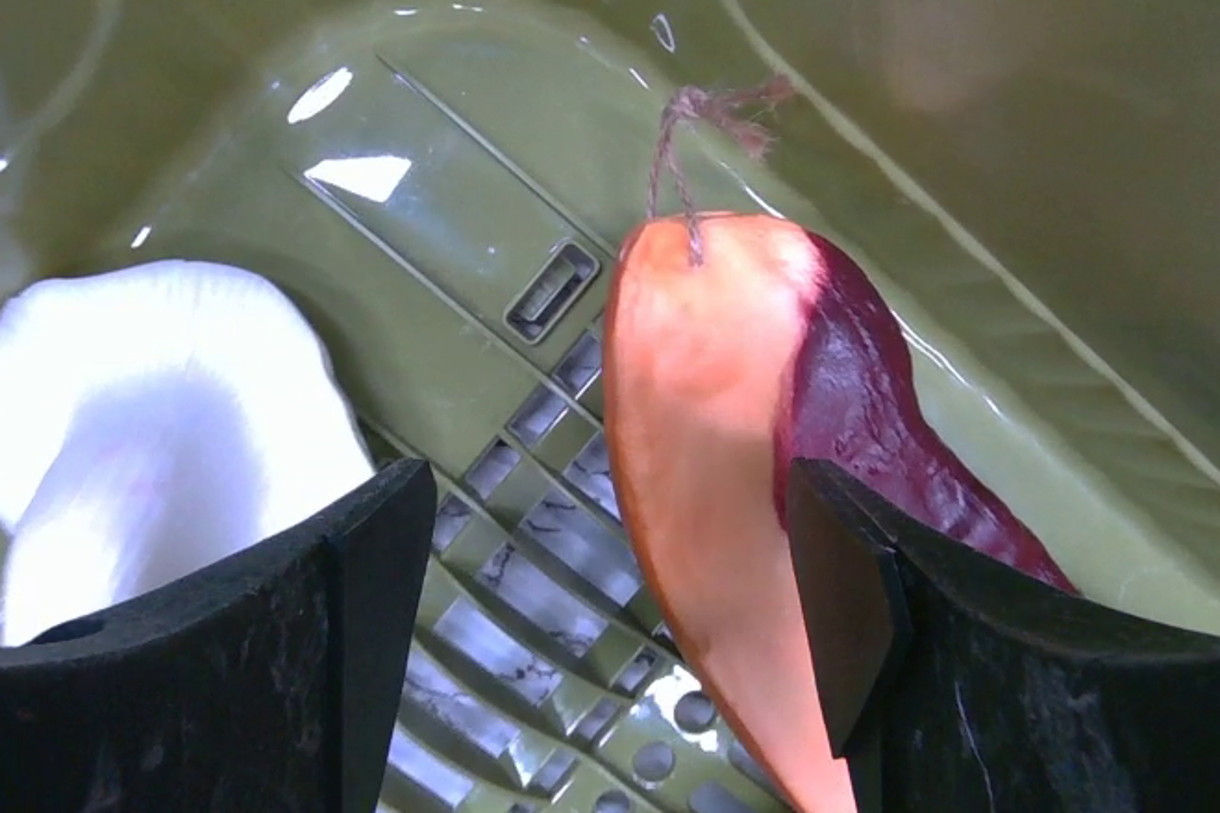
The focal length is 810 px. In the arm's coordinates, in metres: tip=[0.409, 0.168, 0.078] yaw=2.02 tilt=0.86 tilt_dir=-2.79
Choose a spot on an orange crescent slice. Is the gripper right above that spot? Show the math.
Orange crescent slice: at (700, 443)
Going straight down, the gripper lands at: (611, 472)
Offset right in the picture: about 0.016 m
Offset up in the picture: about 0.006 m
Picture right, in the arm's axes = (cos(yaw), sin(yaw)) = (cos(2.02), sin(2.02)) = (-0.434, 0.901)
Picture up, in the arm's axes = (-sin(yaw), cos(yaw)) = (-0.901, -0.434)
Move = offset right * picture right + offset up * picture up = 0.016 * (-0.434, 0.901) + 0.006 * (-0.901, -0.434) = (-0.012, 0.012) m
Target = tip + move = (0.409, 0.168) + (-0.012, 0.012) = (0.397, 0.180) m
Distance to move = sqrt((-0.012)^2 + 0.012^2) = 0.017 m
Lined up (within 0.02 m)? 0.017 < 0.02, so yes
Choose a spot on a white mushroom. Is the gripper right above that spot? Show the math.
White mushroom: at (136, 406)
Going straight down, the gripper lands at: (611, 472)
Offset right in the picture: about -0.089 m
Offset up in the picture: about 0.013 m
Picture right, in the arm's axes = (cos(yaw), sin(yaw)) = (cos(2.02), sin(2.02)) = (-0.434, 0.901)
Picture up, in the arm's axes = (-sin(yaw), cos(yaw)) = (-0.901, -0.434)
Move = offset right * picture right + offset up * picture up = -0.089 * (-0.434, 0.901) + 0.013 * (-0.901, -0.434) = (0.027, -0.086) m
Target = tip + move = (0.409, 0.168) + (0.027, -0.086) = (0.436, 0.082) m
Distance to move = sqrt(0.027^2 + (-0.086)^2) = 0.090 m
Lined up (within 0.02 m)? 0.090 >= 0.02, so no
